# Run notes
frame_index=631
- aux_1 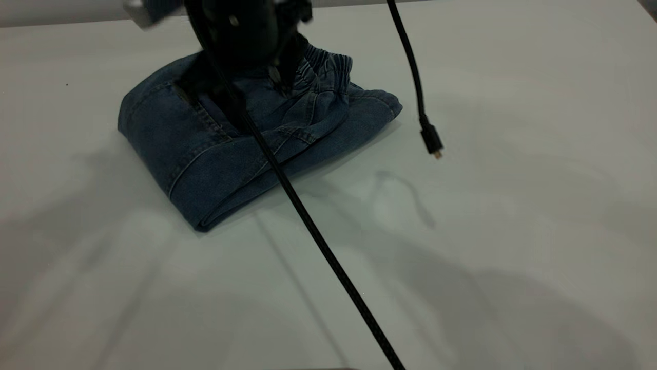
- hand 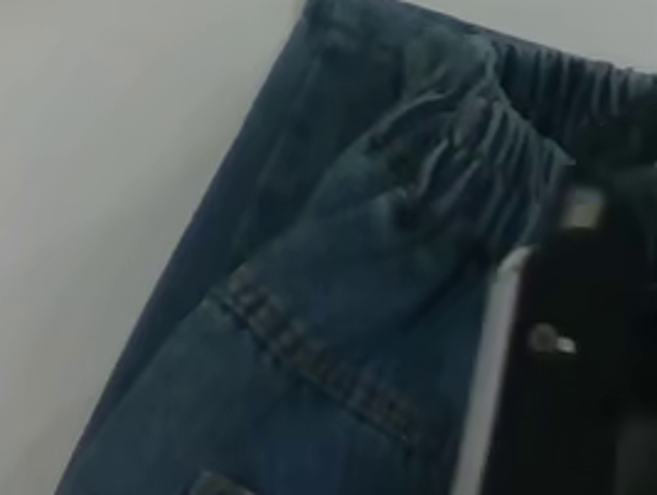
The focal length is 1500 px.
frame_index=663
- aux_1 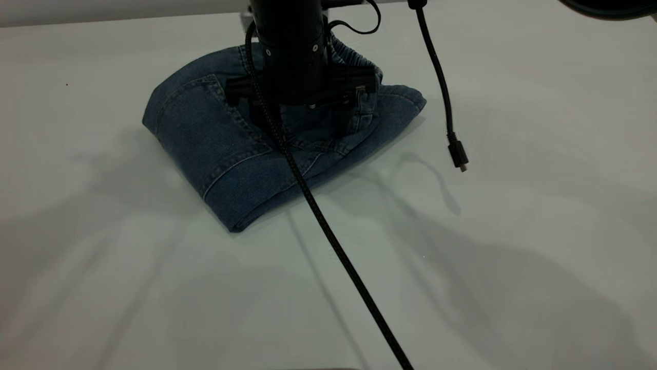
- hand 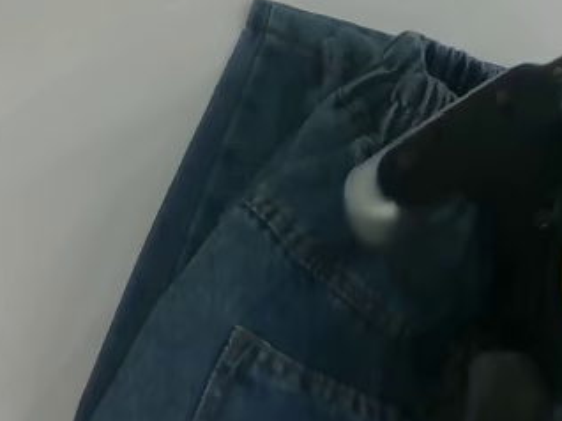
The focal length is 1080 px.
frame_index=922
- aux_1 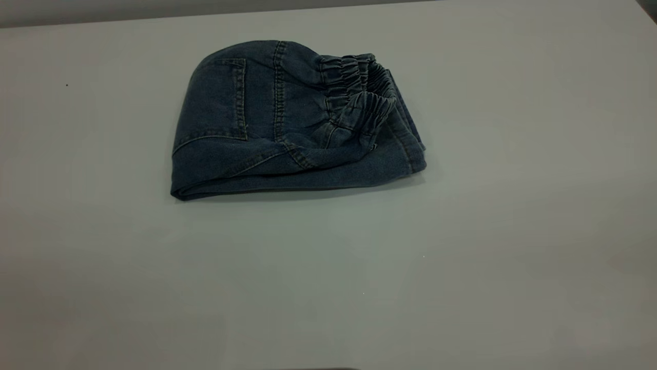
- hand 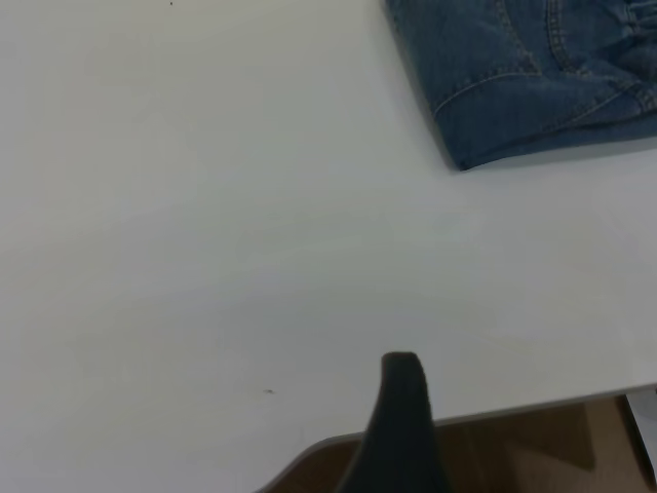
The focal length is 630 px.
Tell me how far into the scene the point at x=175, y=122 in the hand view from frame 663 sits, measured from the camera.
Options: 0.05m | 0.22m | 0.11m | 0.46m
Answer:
0.46m
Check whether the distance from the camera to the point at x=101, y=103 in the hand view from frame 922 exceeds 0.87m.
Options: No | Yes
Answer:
No
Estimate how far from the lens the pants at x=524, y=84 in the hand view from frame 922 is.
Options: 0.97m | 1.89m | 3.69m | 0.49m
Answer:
0.49m
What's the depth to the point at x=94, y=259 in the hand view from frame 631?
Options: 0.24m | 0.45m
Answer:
0.45m
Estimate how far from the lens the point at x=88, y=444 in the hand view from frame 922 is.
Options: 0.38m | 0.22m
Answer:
0.38m
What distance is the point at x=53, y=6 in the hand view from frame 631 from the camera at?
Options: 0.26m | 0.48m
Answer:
0.48m
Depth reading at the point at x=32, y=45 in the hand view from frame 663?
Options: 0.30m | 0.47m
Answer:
0.47m
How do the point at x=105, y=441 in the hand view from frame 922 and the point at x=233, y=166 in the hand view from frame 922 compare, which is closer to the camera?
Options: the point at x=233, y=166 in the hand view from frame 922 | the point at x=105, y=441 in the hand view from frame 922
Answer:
the point at x=105, y=441 in the hand view from frame 922
